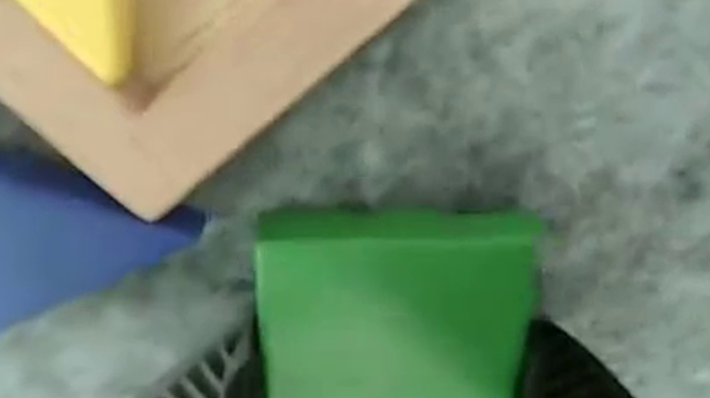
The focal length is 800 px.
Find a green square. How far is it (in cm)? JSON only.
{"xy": [392, 313], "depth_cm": 10.7}
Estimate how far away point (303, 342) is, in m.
0.109
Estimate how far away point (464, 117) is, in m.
0.101
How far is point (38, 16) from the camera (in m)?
0.083
